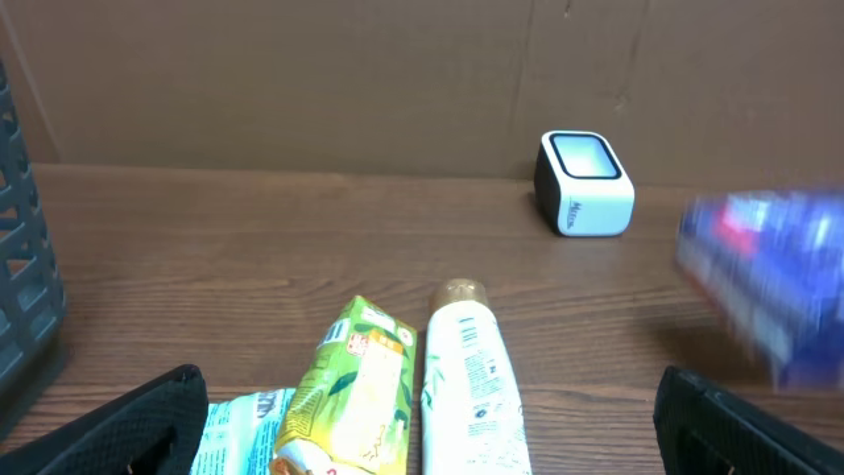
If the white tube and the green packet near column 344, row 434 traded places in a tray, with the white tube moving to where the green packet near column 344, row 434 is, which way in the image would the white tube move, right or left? left
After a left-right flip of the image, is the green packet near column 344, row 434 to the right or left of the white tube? right
